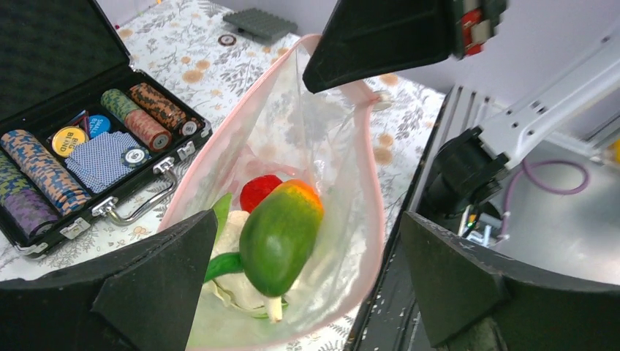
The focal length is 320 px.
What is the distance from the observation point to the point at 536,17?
543 millimetres

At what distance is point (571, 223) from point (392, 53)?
545 mm

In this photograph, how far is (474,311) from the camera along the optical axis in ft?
0.27

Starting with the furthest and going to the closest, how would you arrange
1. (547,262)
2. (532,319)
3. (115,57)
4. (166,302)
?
(115,57)
(547,262)
(166,302)
(532,319)

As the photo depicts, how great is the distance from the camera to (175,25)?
2.349 feet

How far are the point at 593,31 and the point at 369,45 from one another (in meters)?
0.59

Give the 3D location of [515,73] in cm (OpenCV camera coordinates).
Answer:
(40.7, -21.1, 62.2)

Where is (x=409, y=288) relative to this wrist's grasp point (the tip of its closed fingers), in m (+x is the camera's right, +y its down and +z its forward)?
(0.139, 0.134, 0.286)

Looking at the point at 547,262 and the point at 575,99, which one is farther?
the point at 547,262

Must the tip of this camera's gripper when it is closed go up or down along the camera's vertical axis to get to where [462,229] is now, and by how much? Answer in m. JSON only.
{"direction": "down", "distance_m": 0.062}

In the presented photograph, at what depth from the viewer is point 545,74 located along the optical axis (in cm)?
59.5

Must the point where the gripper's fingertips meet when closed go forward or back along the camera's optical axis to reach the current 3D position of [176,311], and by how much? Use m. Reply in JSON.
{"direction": "back", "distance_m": 0.043}

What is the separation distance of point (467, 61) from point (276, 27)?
16.79 inches

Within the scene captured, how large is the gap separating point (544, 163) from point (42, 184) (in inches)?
32.38

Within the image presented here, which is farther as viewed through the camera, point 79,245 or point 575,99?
point 79,245

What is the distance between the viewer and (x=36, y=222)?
38.9cm

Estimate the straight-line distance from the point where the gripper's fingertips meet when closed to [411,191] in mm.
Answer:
415

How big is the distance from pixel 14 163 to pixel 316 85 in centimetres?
51.1

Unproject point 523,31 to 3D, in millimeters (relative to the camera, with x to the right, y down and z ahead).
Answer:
(385, -268, 564)

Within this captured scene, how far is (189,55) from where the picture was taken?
0.66 m

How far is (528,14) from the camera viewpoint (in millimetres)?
545

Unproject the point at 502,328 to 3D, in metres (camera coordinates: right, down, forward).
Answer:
(0.043, 0.034, 0.070)

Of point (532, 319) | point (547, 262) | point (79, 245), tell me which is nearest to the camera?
point (532, 319)

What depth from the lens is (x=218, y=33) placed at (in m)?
0.71

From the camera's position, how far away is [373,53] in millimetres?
172

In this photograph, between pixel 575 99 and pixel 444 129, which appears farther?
pixel 444 129

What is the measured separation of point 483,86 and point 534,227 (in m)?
0.32
